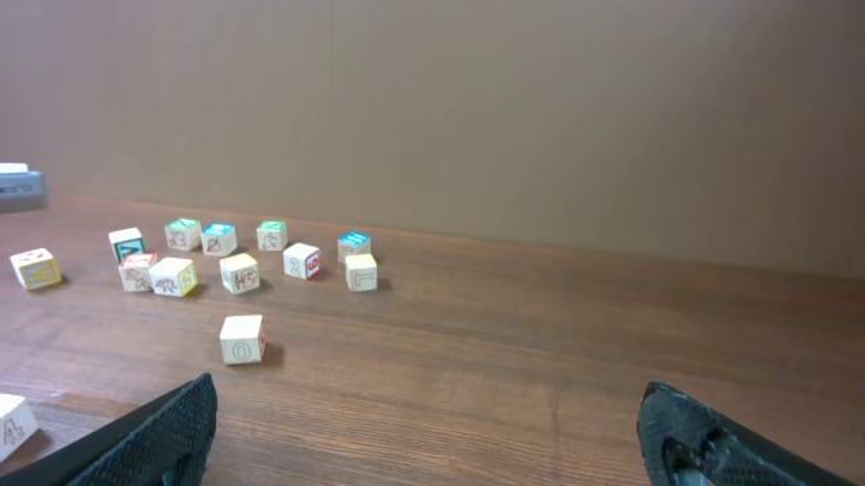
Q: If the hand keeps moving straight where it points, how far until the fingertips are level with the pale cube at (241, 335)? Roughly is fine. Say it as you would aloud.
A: Two hundred twenty-one millimetres.
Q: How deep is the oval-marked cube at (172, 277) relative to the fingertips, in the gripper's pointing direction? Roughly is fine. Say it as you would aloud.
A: Three hundred seventeen millimetres.
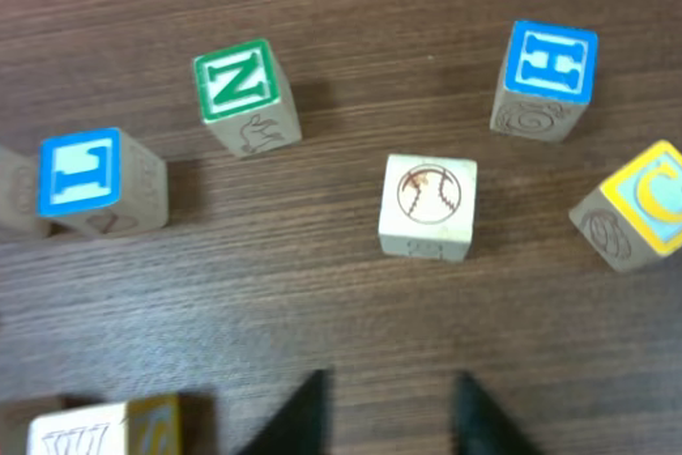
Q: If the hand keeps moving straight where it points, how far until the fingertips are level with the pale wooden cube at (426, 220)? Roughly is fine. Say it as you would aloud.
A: Fifty-eight millimetres.
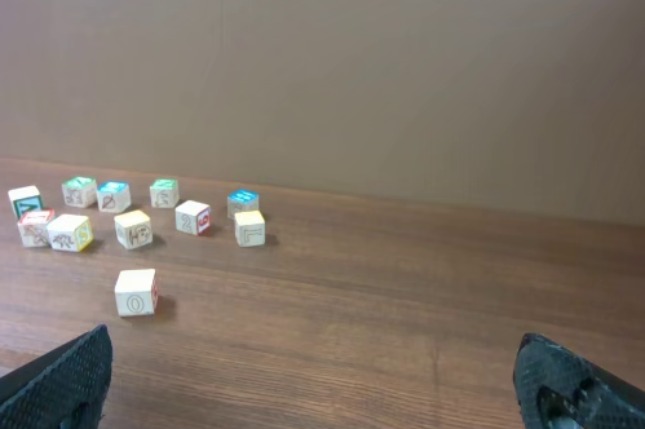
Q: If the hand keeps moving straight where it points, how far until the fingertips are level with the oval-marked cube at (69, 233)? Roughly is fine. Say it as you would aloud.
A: Three hundred seventeen millimetres.
